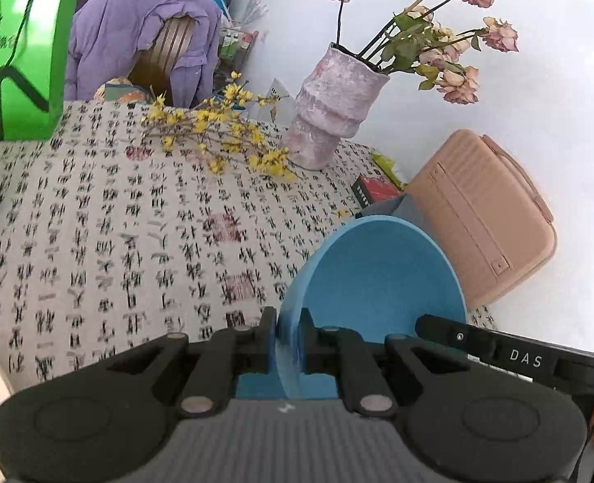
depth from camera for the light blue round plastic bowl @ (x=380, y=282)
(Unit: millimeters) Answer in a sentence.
Relative to the camera, the light blue round plastic bowl @ (x=380, y=282) sits at a depth of 199 millimetres.
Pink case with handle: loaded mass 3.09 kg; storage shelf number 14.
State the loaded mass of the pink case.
The loaded mass of the pink case is 3.09 kg.
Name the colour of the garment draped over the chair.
Light purple
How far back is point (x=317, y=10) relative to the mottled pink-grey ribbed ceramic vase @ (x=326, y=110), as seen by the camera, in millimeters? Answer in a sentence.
With the mottled pink-grey ribbed ceramic vase @ (x=326, y=110) set to zero depth, point (x=317, y=10) sits at 641 millimetres.
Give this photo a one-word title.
Tabletop
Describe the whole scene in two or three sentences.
A black gripper is in front of a blue bowl tilted on its side, over a table covered with a cloth printed with dark characters. Behind it are a vase of drooping flowers, a sprig of yellow blossoms and a pink case with a handle near a white wall. A purple garment hangs over a chair in the background.
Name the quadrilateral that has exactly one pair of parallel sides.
A trapezoid (trapezium)
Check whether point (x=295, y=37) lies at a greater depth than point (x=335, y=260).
yes
